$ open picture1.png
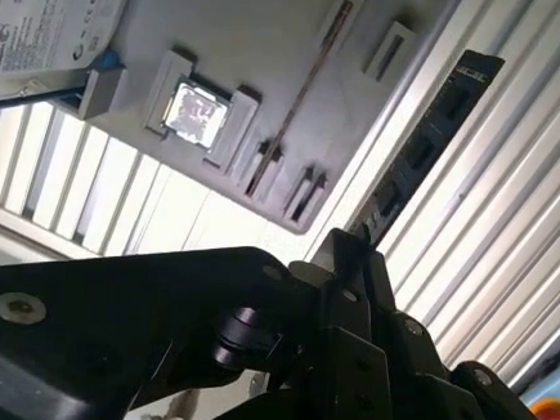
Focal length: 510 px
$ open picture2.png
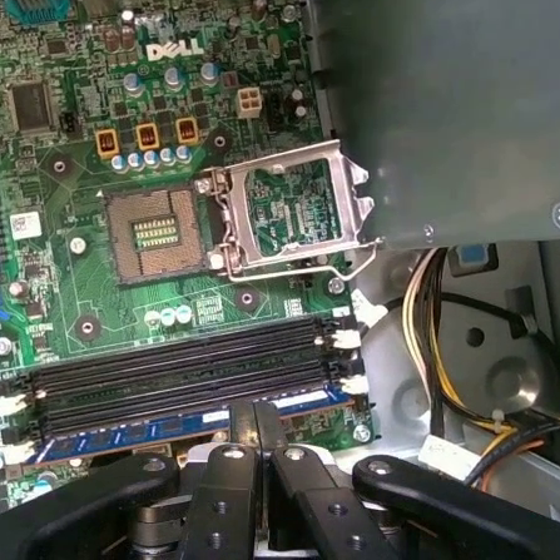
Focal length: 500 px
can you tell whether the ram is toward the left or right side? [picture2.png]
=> left
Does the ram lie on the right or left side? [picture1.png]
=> right
